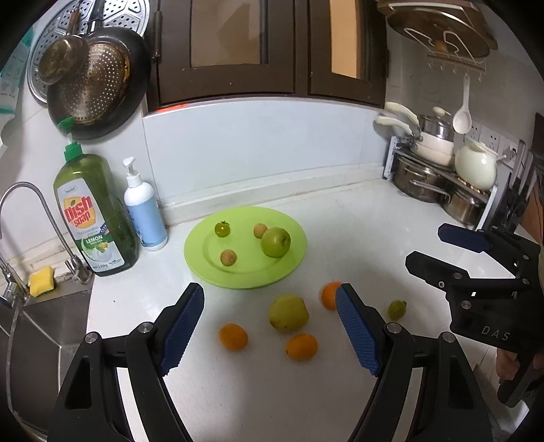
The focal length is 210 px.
If the yellow-green pear were spun around to face directly away from the dish soap bottle seen at column 91, row 217, which side of the picture would it be facing, left or right?
A. left
B. right
B

After rotating the image a quarter turn to the left, would the white pump bottle seen at column 145, row 211 sit above or below the small green fruit seen at column 397, row 308?
A. above
B. below
B

After a quarter turn clockwise of the image, which of the dish soap bottle seen at column 91, row 217 or the yellow-green pear lies closer to the right edge?
A. the dish soap bottle
B. the yellow-green pear
A

Suppose someone mistakenly exchanged the positions of the yellow-green pear and the dish soap bottle seen at column 91, row 217. Would the yellow-green pear end up on the left or right of the dish soap bottle seen at column 91, row 217 from this camera's view?
A. right
B. left
B

Making a two-panel strip of the white pump bottle seen at column 145, row 211 and the small green fruit seen at column 397, row 308 arranged as they are in the photo, which panel goes on the right, the white pump bottle seen at column 145, row 211 or the small green fruit seen at column 397, row 308?
A. the white pump bottle
B. the small green fruit
B

